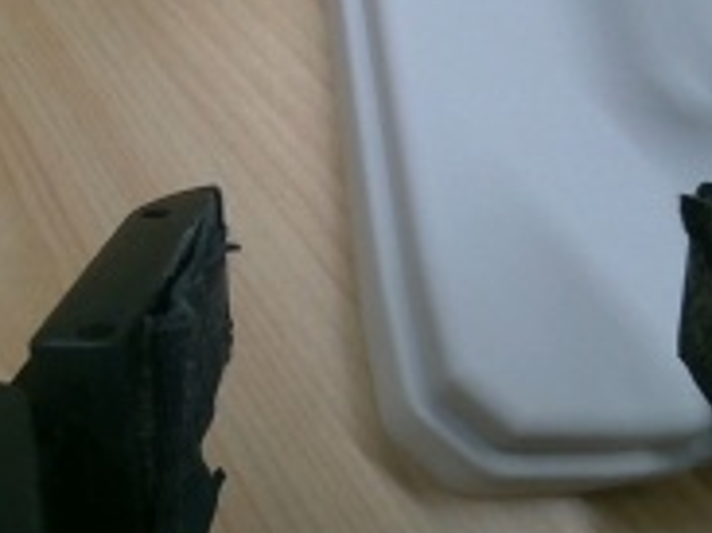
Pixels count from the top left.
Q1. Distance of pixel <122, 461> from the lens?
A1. about 0.073 m

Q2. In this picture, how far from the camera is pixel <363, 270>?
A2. about 0.176 m

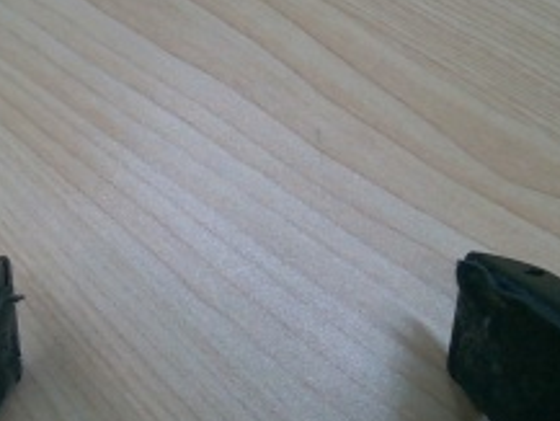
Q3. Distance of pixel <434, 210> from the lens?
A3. about 0.128 m

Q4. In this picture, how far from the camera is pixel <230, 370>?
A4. about 0.102 m

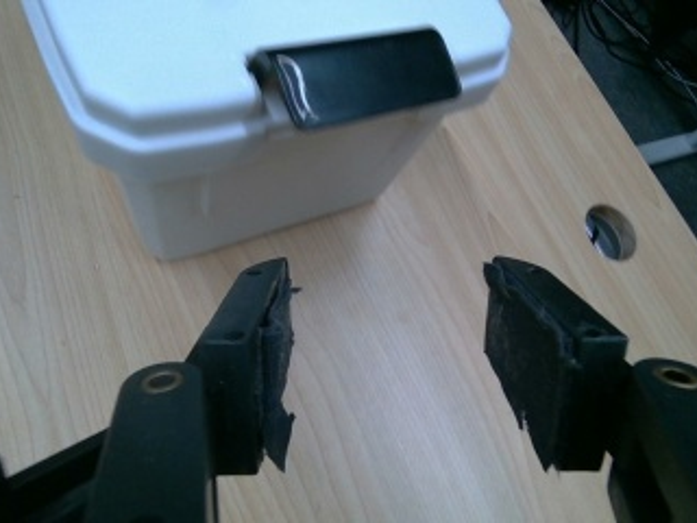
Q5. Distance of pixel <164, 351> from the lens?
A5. about 0.252 m

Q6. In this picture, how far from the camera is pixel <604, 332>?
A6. about 0.071 m

